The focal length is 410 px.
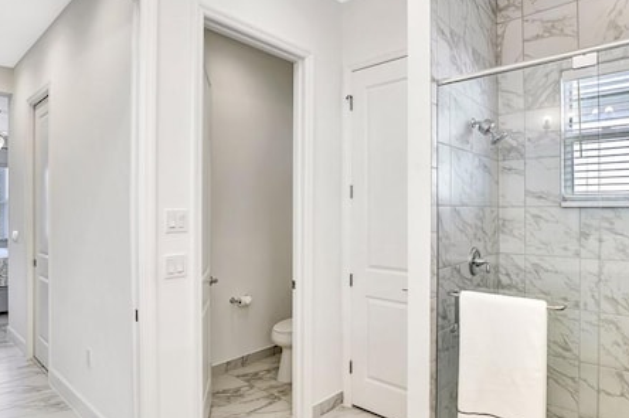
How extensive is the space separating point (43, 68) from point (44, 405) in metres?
2.49

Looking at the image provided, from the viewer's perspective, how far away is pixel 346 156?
2.72 meters

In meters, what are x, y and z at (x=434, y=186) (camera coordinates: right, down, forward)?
(0.57, -0.11, 1.92)

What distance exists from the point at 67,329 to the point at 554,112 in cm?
322

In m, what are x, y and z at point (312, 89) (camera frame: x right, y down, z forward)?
(-0.01, -0.72, 2.53)

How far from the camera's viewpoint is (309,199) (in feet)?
8.21

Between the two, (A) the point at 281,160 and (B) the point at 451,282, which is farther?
(A) the point at 281,160

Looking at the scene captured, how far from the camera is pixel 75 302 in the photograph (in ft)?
8.90

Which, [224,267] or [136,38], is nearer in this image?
[136,38]

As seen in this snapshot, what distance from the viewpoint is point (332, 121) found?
2.67 m

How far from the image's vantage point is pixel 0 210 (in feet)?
25.4

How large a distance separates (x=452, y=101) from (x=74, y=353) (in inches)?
108

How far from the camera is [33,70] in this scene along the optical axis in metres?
3.57

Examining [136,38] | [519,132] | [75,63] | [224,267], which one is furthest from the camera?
[224,267]

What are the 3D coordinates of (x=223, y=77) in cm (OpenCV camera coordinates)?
(-72, -104, 334)

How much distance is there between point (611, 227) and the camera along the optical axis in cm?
196

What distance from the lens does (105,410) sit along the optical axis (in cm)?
235

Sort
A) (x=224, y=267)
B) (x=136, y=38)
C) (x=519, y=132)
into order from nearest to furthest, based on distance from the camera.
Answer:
(x=136, y=38) → (x=519, y=132) → (x=224, y=267)

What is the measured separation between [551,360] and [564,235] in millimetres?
614

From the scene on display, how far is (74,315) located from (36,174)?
1616 mm

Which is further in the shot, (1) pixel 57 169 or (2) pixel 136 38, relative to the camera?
(1) pixel 57 169

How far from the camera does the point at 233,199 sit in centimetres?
343

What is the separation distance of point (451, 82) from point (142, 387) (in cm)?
195
